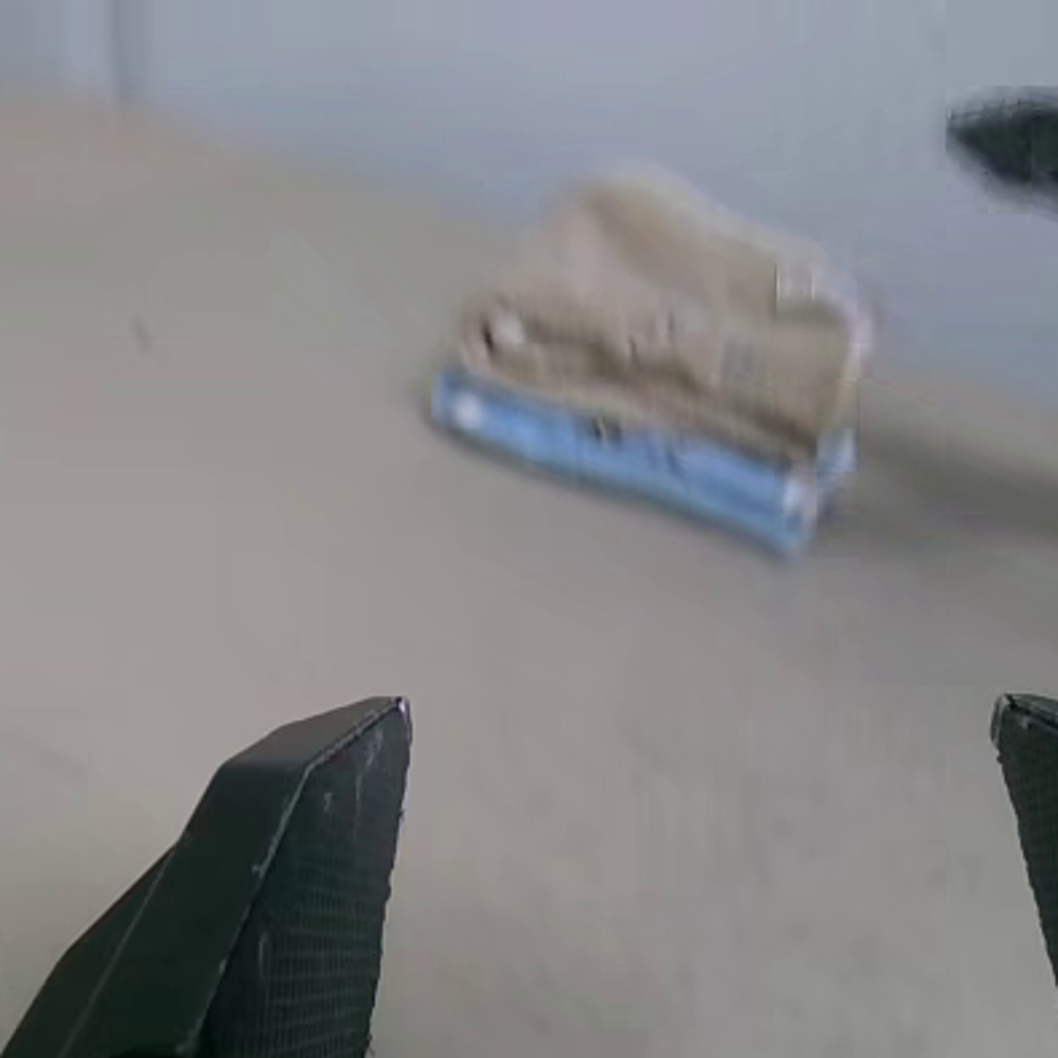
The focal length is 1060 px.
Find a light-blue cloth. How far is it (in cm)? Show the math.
Pixel: (630, 462)
Edge pixels: (451, 430), (828, 497)
Apparent size = sqrt((828 - 451)^2 + (497 - 430)^2) = 383 px
Actual size: about 15.3 cm
Depth = focal length * actual size / apparent size = 1060 * 15.3 / 383 = 42.3 cm
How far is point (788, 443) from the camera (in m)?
0.392
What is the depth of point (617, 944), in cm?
22.3
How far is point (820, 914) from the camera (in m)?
0.243
